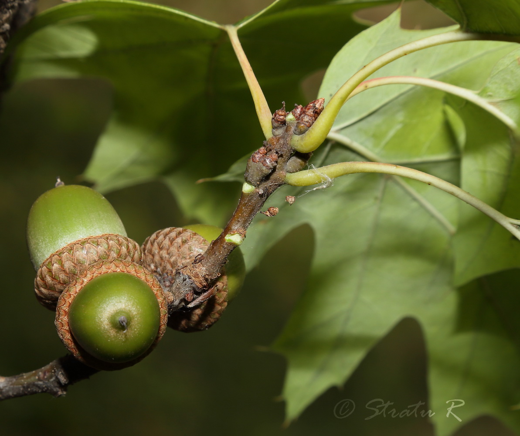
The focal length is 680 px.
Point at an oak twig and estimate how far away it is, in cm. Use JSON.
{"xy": [253, 195], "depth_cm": 11.5}
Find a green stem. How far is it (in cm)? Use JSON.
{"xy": [361, 76], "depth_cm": 11.7}
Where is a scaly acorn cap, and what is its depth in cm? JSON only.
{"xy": [112, 315], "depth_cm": 10.8}
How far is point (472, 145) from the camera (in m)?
0.153
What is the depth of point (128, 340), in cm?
10.8
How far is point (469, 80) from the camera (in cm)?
15.3
